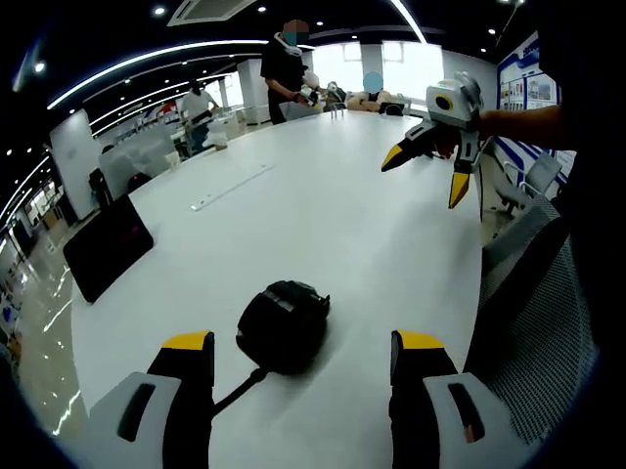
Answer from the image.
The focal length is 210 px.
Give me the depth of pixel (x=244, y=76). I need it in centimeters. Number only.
452.6
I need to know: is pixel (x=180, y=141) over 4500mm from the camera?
nope
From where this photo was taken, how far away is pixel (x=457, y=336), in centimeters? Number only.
18.6
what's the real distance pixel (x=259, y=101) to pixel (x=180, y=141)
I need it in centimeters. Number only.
349.4
